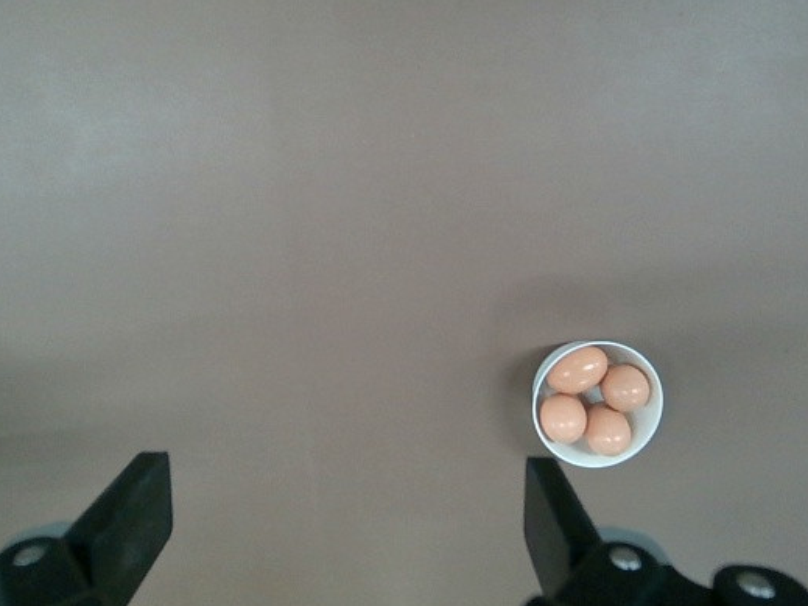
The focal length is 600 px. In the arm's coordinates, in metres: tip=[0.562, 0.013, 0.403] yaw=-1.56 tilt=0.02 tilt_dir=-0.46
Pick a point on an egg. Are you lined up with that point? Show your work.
Egg: at (561, 412)
Going straight down, the gripper lands at: (373, 272)
Offset right in the picture ≈ 0.165 m
Offset up in the picture ≈ -0.121 m
Picture right, in the arm's axes = (cos(yaw), sin(yaw)) = (cos(-1.56), sin(-1.56)) = (0.011, -1.000)
Picture up, in the arm's axes = (-sin(yaw), cos(yaw)) = (1.000, 0.011)
Move = offset right × picture right + offset up × picture up = 0.165 × (0.011, -1.000) + (-0.121) × (1.000, 0.011) = (-0.119, -0.166) m
Goal = tip + move = (0.562, 0.013) + (-0.119, -0.166) = (0.443, -0.153) m
Distance to move = √((-0.119)² + (-0.166)²) = 0.204 m
Lined up (within 0.02 m)? 0.204 ≥ 0.02, so no
